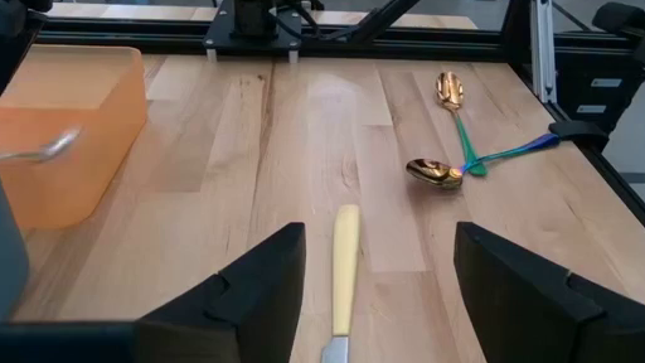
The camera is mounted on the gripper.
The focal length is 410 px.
The knife seen at column 344, row 272 appears at a camera distance of 11.2 inches.
Pixel column 112, row 228 lies at roughly 12.6 inches from the camera.
The distance separating pixel column 64, row 29 and the knife seen at column 344, row 272 is roughly 21.3 inches.
The image puts pixel column 392, row 265 at a depth of 11.8 inches.
Of pixel column 433, row 115 and pixel column 316, row 316, the shallower in depth is pixel column 316, row 316.
Pixel column 537, row 109 is at a depth of 18.5 inches.
By my estimate, pixel column 185, row 73 is 19.8 inches from the camera.
